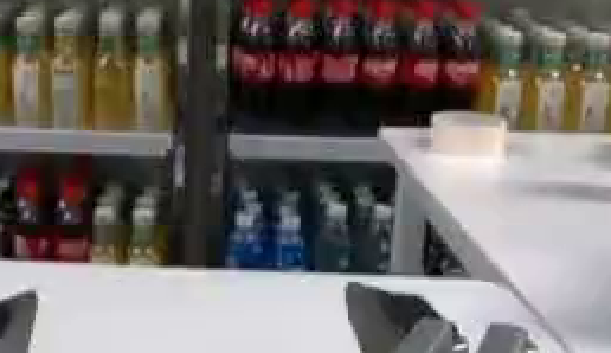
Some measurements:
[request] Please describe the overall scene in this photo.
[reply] The photo shows white surfaces in the foreground, with a small, pale, round object resting on the one at the right. Behind them, bottles with dark, yellowish, blue and clear appearances stand in rows on two levels. Dark grey gripper parts are visible along the bottom edge, and the image is somewhat blurry.
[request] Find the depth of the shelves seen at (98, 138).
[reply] 1.32 m
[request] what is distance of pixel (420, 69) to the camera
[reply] 1.39 m
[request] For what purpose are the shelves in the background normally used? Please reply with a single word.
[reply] Storage
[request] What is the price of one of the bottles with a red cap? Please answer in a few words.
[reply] The photo cannot tell.
